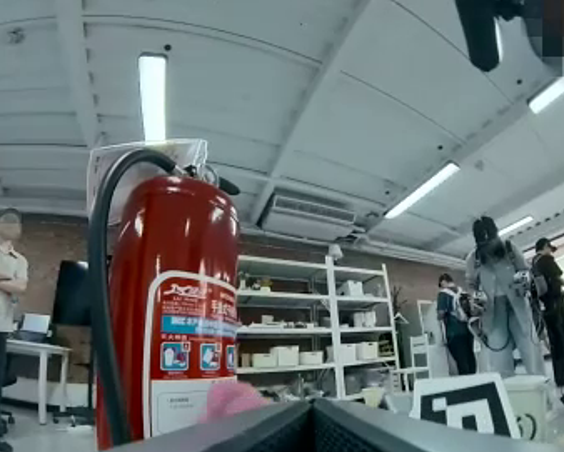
Estimate how far from the lens the extinguisher at [166, 331] is. (in m) Digits only. -> 0.17
Find the depth of the spot at [389, 122]. (in m) Digits only. -> 2.61
Could you estimate how far the spot at [151, 319] is from the camera? (in m) Digits only. -> 0.17
How far is the spot at [406, 99] to the extinguisher at [166, 331]? (in m) Digits only. -> 2.90
Measure the straight-line distance from the spot at [394, 199] to the spot at [389, 122]. (in m) Digits only. -> 1.51
